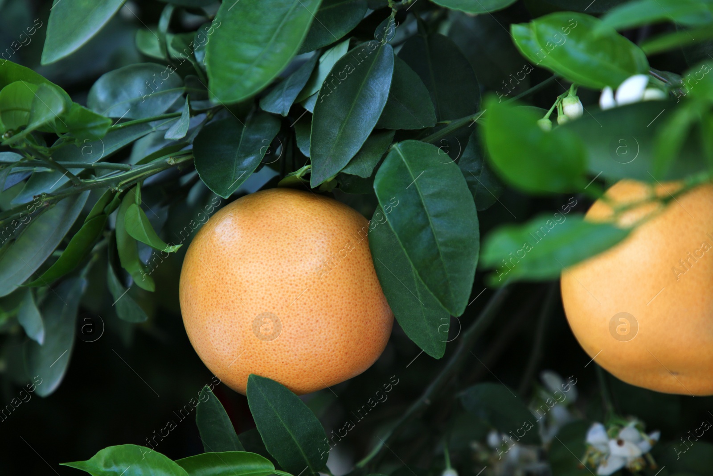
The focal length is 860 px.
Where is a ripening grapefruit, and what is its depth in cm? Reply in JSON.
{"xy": [284, 291], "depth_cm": 45.7}
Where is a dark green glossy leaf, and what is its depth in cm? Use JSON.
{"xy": [432, 219], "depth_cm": 42.9}
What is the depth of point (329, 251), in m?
0.467
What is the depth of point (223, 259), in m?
0.469
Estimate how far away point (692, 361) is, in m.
0.427
